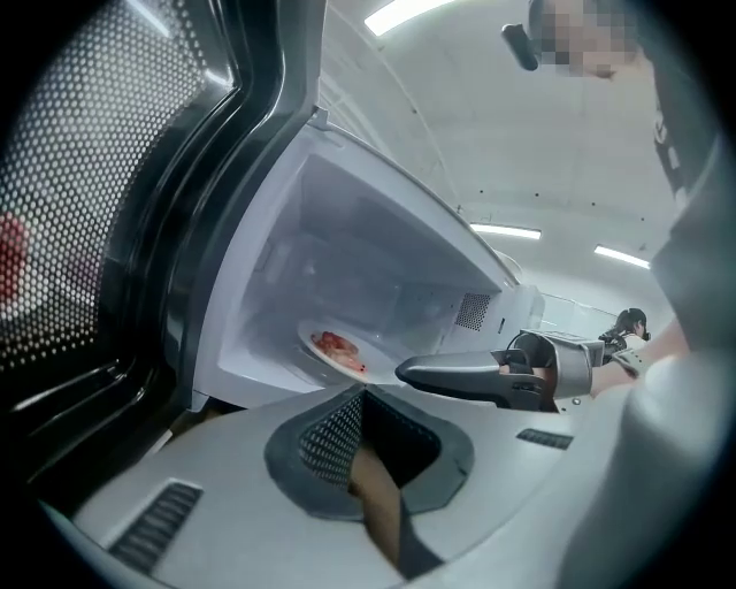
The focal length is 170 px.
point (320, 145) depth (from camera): 10.5 cm
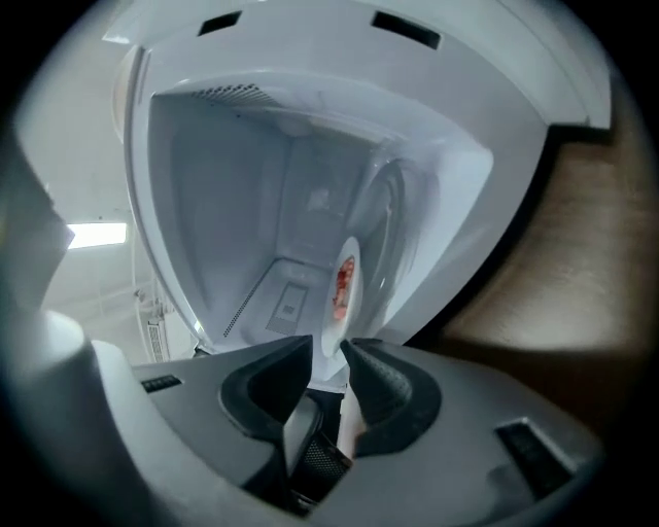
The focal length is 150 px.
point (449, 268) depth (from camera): 6.8 cm
